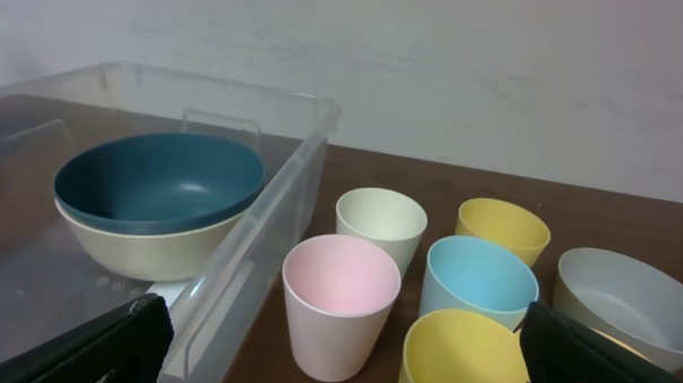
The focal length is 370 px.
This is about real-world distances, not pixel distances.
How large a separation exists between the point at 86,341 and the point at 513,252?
0.289 meters

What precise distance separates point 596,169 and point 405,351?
1.832 feet

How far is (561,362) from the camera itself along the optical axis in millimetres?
75

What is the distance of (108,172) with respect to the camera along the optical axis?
1.114ft

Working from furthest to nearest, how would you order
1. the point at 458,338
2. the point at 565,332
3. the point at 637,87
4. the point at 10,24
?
the point at 10,24, the point at 637,87, the point at 458,338, the point at 565,332

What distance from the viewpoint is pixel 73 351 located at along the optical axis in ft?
0.223

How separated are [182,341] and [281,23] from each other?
1.680ft

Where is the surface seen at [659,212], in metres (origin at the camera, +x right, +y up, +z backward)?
(0.484, -0.032, -0.556)

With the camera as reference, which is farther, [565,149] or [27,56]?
[27,56]

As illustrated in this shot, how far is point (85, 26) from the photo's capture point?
0.595 metres

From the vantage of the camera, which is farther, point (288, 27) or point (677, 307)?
point (288, 27)

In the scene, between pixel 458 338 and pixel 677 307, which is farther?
pixel 677 307

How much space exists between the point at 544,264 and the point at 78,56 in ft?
2.538

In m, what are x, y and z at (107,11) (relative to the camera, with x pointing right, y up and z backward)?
(-0.371, 0.285, -0.578)

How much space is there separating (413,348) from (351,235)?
4.09 inches

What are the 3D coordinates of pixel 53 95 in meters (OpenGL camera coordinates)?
(-0.266, 0.089, -0.337)

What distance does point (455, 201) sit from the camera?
0.514 metres

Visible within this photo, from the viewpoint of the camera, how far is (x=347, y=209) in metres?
0.329

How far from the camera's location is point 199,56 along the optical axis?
0.592 meters

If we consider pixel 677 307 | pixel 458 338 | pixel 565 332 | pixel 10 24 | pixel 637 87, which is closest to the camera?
pixel 565 332

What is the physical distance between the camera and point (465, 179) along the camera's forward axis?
57.7cm

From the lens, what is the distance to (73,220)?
25.8 centimetres

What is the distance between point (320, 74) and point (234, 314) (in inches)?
17.00
